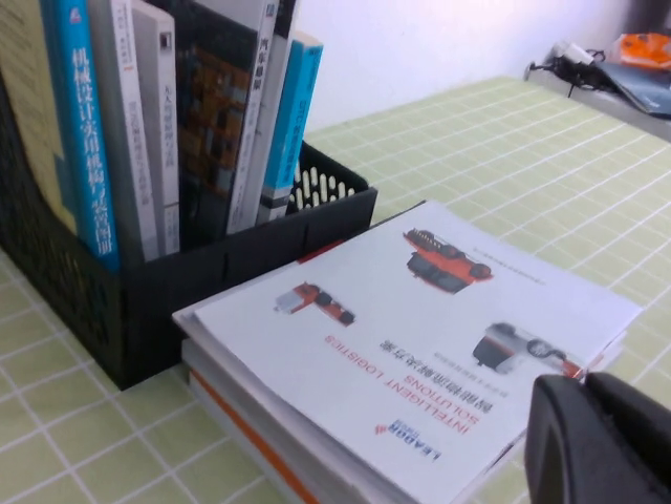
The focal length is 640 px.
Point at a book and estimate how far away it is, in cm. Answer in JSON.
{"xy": [306, 47], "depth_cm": 42.8}
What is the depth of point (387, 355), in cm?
44.8
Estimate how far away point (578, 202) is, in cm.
82.7
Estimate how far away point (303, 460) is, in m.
0.398
